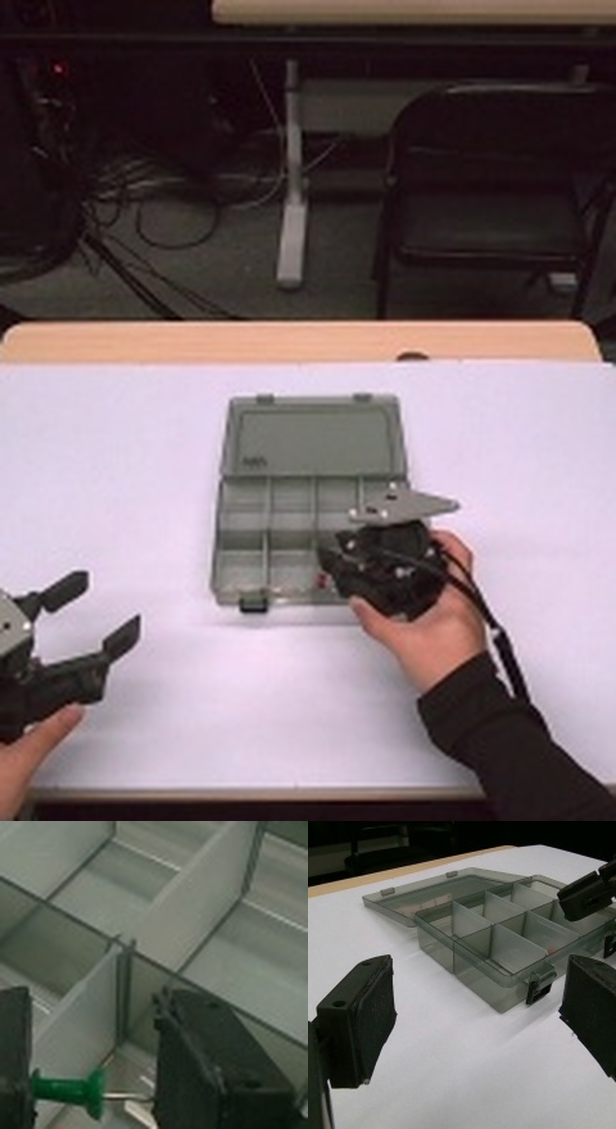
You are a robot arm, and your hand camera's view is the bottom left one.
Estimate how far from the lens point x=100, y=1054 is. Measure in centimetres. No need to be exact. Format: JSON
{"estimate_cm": 16}
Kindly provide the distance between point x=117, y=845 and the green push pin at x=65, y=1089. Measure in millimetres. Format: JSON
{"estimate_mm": 136}
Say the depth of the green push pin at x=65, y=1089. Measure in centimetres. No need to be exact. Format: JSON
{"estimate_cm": 9}
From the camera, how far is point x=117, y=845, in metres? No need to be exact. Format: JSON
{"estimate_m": 0.21}
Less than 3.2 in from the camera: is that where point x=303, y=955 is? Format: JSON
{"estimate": false}
